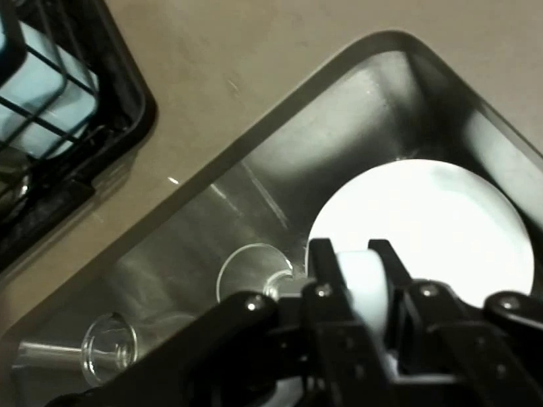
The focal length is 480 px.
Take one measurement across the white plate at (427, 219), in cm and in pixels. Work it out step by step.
Physical span ≈ 14.9 cm
Opposite edges: (342, 186), (533, 263)
Apparent span = √((533 − 342)² + (263 − 186)²) = 206 px
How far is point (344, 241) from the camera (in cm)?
39.9
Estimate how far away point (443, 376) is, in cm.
9.9
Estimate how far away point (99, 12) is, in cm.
42.4
